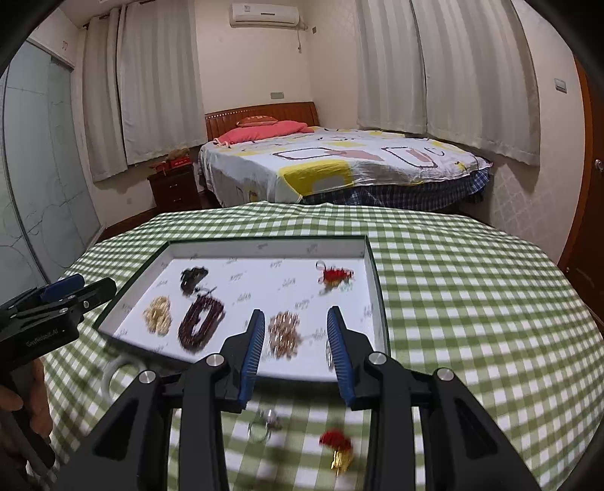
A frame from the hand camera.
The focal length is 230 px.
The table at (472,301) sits 22 centimetres from the camera.
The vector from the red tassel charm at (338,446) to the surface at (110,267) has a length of 52 centimetres.
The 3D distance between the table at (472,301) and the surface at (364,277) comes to 15 centimetres.
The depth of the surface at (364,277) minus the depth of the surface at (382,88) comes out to -115 centimetres.
